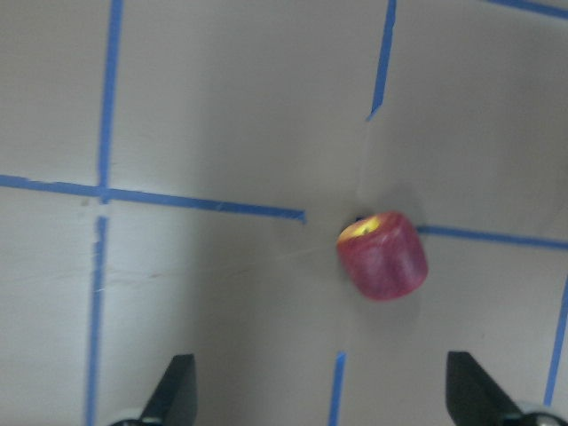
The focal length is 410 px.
Looking down the gripper's axis, how far ahead of the tips is the dark red apple near (379,248) in inches?
Answer: Roughly 7.3 inches.
Tell me the horizontal and vertical moves to align the end effector with the dark red apple near (379,248). Use inches.
Answer: Right 2.5 inches; up 0.4 inches.
